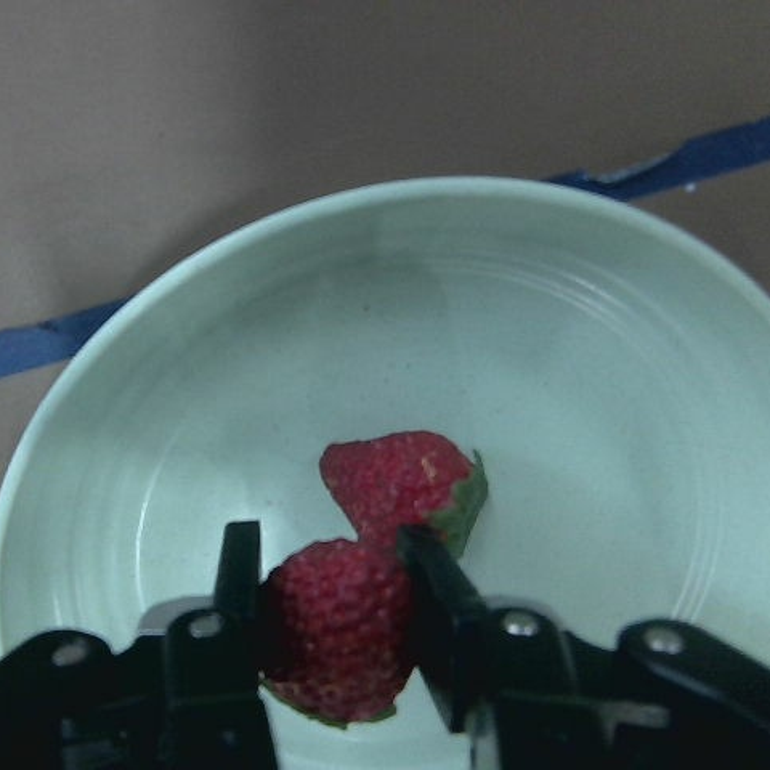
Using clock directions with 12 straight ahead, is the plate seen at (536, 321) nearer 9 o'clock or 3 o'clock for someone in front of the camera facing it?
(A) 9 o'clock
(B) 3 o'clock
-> (A)
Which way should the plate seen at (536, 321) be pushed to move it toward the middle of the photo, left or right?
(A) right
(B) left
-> (B)
